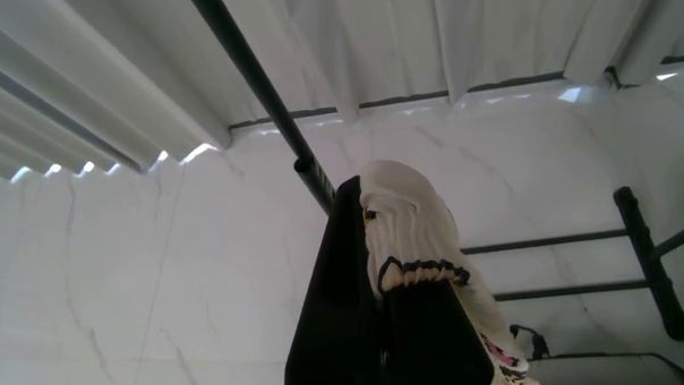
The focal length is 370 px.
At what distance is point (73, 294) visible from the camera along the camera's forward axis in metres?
1.360

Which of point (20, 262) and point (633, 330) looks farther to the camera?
point (20, 262)

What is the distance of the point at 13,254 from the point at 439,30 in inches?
74.62

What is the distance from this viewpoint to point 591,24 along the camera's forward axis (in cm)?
106.8

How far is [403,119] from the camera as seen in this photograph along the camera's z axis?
4.420 ft

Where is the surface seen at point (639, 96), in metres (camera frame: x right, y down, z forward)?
(0.942, -0.304, 1.178)

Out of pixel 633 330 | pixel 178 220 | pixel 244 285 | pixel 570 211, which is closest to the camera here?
pixel 633 330

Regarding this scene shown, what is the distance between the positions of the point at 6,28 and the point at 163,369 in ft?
3.502

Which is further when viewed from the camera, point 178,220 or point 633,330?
point 178,220

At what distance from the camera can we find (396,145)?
51.63 inches

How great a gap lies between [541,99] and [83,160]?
1840 millimetres

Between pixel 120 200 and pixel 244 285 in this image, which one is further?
pixel 120 200

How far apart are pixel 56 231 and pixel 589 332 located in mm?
1940

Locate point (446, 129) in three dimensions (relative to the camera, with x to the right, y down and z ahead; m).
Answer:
(0.364, -0.218, 1.288)

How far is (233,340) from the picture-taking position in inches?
45.19

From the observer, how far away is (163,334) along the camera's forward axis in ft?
3.968

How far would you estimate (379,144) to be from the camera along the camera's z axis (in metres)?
1.330

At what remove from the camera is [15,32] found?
0.949 meters

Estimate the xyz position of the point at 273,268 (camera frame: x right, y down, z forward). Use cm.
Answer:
(-22.8, 25.6, 121.9)

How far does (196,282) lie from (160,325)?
184 mm

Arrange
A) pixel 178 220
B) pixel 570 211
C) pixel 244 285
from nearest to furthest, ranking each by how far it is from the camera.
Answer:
pixel 570 211 → pixel 244 285 → pixel 178 220

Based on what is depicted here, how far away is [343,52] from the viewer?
46.63 inches

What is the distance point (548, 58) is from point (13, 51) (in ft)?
5.302
